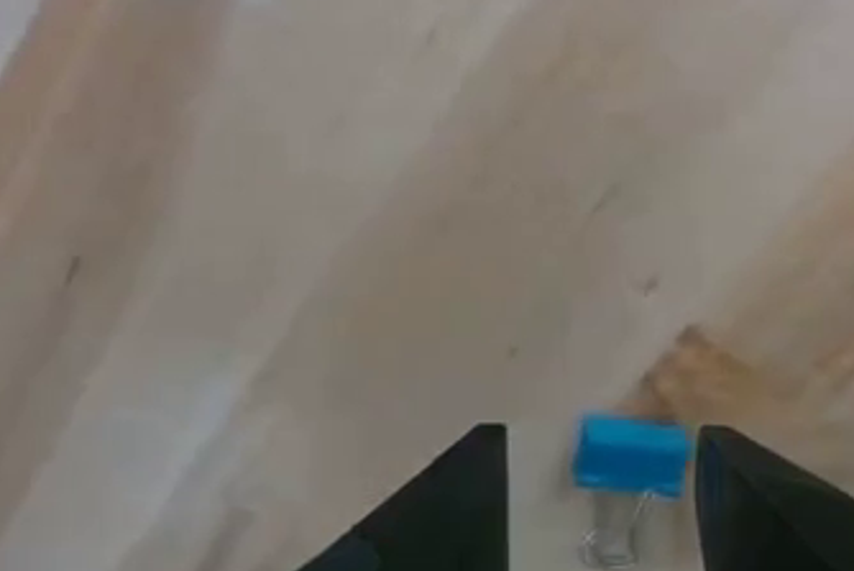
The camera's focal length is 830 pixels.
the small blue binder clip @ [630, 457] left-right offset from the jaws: right: 0.5 cm
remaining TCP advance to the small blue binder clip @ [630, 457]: 1.3 cm
